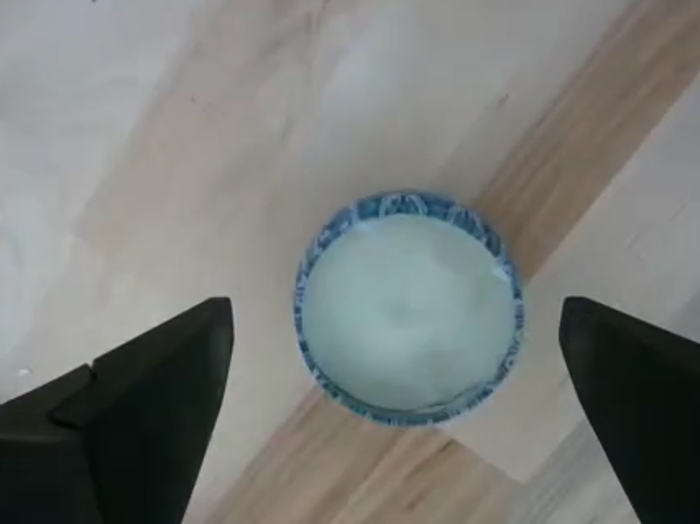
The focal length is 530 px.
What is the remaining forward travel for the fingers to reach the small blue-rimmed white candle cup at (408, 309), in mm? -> 38 mm
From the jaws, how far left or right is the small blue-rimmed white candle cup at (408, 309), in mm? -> right 6 mm
